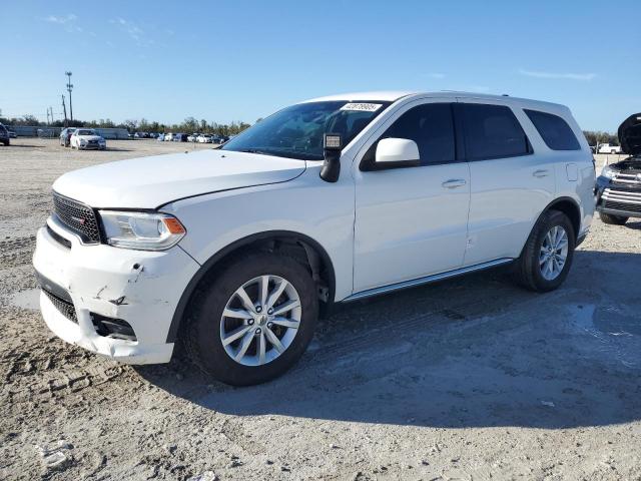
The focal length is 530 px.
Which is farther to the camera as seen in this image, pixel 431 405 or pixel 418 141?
pixel 418 141

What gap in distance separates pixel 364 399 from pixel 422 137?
208 cm

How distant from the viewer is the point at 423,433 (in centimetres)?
289

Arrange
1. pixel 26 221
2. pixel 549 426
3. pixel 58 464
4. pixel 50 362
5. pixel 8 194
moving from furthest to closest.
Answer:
1. pixel 8 194
2. pixel 26 221
3. pixel 50 362
4. pixel 549 426
5. pixel 58 464

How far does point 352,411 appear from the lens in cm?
309

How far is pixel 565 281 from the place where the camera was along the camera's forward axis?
5.86 metres

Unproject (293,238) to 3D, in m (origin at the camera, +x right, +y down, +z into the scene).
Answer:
(-0.17, -0.01, 3.37)

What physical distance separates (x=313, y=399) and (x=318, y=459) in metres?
0.58

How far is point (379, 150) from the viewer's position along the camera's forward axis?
12.0 ft

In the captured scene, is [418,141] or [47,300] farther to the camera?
[418,141]

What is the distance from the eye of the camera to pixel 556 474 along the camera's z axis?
2562 millimetres

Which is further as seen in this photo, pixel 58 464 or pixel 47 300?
pixel 47 300

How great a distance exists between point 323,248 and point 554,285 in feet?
10.2

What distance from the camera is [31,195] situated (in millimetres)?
10914

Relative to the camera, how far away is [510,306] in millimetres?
4961

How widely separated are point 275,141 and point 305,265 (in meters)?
1.12

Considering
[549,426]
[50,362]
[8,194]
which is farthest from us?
[8,194]

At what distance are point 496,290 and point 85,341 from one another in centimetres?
397

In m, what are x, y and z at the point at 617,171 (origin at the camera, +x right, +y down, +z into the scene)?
(5.31, -1.23, 9.46)

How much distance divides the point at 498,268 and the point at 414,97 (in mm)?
1840

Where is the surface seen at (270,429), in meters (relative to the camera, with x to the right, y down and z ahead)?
(-0.27, 1.03, 2.90)

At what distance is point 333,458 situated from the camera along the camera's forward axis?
8.73 ft

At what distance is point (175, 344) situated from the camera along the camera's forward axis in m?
3.13
